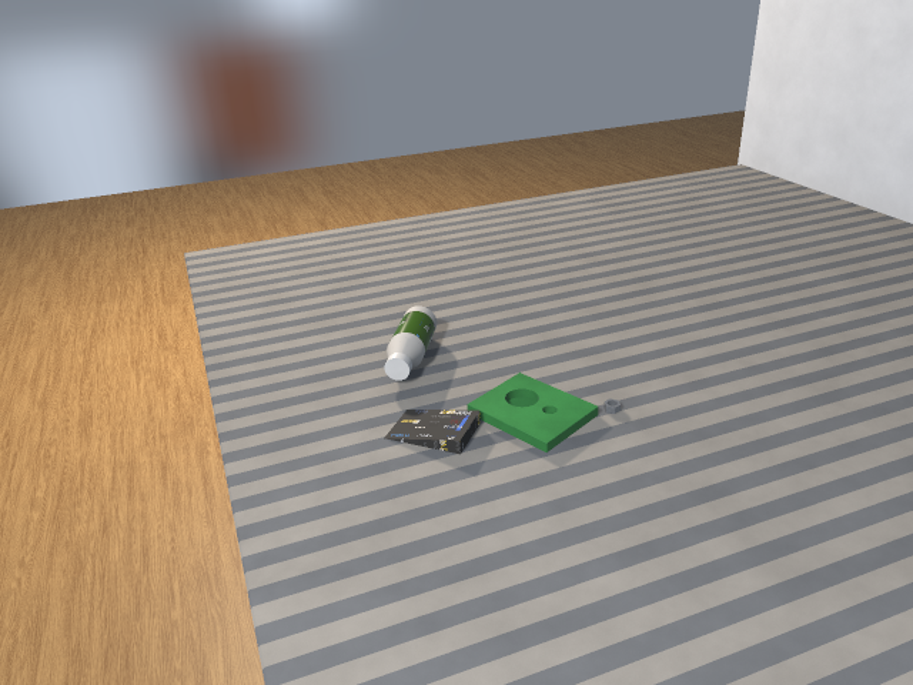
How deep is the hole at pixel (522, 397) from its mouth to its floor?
Around 1.1 centimetres

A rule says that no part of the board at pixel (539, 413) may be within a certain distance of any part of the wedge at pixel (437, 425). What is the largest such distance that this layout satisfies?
Around 0.6 centimetres

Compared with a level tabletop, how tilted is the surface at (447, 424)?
Around 11°

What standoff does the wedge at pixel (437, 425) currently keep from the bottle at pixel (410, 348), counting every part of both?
Around 5.1 centimetres

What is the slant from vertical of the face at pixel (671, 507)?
Around 90°

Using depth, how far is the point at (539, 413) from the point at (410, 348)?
Around 18.0 centimetres

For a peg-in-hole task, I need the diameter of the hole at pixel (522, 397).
Around 3.7 centimetres

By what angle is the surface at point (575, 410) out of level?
Around 1°

